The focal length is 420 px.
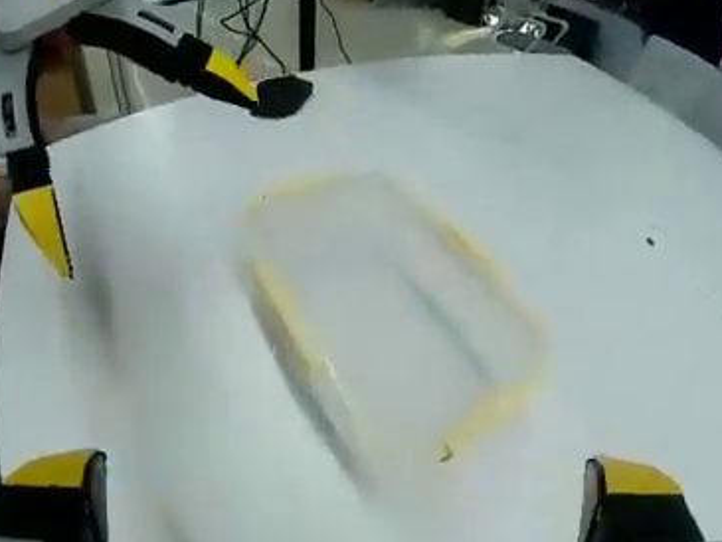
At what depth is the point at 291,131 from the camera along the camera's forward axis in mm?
449

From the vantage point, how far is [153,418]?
0.217 m

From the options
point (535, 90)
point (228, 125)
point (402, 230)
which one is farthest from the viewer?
point (535, 90)

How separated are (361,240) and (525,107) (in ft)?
1.330

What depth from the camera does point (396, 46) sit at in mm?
3041

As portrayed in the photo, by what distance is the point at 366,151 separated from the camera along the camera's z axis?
0.430 meters

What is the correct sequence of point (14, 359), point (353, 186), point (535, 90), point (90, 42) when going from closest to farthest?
point (90, 42)
point (14, 359)
point (353, 186)
point (535, 90)

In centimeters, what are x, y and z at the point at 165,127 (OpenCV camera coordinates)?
(-23.9, -17.5, 45.0)

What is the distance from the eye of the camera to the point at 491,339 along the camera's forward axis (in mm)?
279

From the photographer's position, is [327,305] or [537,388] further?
[327,305]

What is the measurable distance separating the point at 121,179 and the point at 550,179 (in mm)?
465

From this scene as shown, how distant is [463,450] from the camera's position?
22.3cm

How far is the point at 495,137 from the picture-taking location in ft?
1.580

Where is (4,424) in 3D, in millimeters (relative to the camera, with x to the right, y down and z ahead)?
(-236, 107, 189)

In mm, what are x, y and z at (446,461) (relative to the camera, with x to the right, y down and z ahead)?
(49, 109, 217)

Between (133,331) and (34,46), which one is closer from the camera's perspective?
(34,46)

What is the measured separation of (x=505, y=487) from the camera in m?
0.207

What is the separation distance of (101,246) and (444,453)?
31.0 cm

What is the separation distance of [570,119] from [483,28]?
13.885 feet

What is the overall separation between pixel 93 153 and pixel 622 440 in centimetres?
58.2

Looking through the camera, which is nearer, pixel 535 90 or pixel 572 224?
pixel 572 224

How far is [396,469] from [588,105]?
689 mm

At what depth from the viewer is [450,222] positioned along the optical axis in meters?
0.359
